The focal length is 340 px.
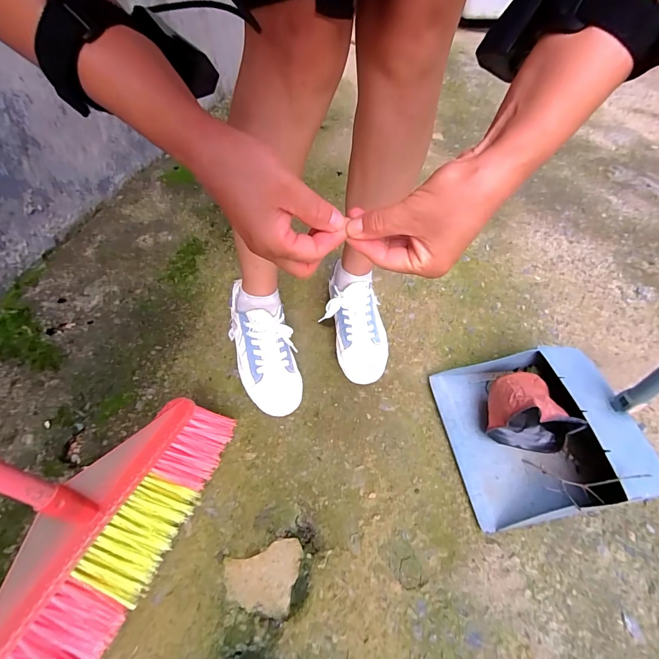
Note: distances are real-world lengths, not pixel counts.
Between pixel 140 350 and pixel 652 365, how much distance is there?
947 mm

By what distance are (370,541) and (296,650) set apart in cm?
14.3

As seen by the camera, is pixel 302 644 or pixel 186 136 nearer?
pixel 186 136

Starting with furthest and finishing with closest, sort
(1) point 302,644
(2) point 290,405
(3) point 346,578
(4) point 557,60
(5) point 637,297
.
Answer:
1. (5) point 637,297
2. (2) point 290,405
3. (3) point 346,578
4. (1) point 302,644
5. (4) point 557,60

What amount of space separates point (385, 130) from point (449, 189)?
239mm

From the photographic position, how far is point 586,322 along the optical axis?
0.712m

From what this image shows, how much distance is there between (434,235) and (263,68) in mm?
256

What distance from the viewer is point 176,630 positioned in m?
0.400

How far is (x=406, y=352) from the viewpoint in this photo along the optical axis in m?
0.652

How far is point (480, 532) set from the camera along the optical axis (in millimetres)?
471

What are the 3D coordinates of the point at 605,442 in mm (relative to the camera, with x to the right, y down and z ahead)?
(373, 153, 465)

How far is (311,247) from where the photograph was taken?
0.257 m

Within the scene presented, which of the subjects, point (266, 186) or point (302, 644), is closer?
point (266, 186)

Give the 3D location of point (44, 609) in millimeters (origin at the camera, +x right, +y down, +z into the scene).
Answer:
(-272, 268, 329)

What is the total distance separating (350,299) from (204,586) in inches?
17.80

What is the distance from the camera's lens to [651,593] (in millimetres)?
435

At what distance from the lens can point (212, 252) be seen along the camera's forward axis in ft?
2.517

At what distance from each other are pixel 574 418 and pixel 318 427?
1.227 feet

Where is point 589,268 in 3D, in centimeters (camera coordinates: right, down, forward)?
(60.7, -14.2, 80.2)

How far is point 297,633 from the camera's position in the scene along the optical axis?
1.325ft

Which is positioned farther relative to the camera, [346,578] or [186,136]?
[346,578]

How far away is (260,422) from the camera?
560mm

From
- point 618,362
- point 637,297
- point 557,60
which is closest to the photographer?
point 557,60
